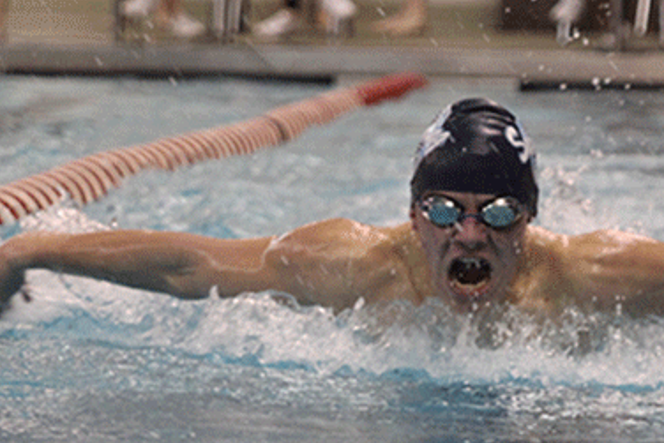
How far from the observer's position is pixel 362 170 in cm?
1344

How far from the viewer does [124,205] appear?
1159cm

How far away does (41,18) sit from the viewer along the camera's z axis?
81.7 ft

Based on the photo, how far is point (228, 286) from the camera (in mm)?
7049

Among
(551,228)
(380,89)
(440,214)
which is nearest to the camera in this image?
(440,214)

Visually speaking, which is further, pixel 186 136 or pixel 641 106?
pixel 641 106

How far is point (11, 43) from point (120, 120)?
364cm

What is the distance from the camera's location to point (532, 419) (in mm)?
6213

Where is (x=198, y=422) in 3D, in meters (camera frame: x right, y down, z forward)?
(-0.22, 0.33, 6.13)

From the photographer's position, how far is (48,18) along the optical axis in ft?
81.8

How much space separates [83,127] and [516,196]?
9086mm

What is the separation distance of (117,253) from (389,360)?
1.80 ft

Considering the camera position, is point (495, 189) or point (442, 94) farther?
point (442, 94)

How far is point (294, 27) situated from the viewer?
2268 cm

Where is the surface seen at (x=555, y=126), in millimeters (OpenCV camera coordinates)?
(977, -418, 16128)

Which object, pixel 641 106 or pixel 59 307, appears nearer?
pixel 59 307

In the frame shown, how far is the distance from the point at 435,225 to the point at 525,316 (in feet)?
1.03

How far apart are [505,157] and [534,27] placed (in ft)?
56.8

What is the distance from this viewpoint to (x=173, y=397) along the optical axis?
21.3 ft

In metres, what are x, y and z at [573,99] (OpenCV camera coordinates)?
(1.19, -0.60, 18.23)

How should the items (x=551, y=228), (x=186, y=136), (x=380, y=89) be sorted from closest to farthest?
(x=551, y=228), (x=186, y=136), (x=380, y=89)

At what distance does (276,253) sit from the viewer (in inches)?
276

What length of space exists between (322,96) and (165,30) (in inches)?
215
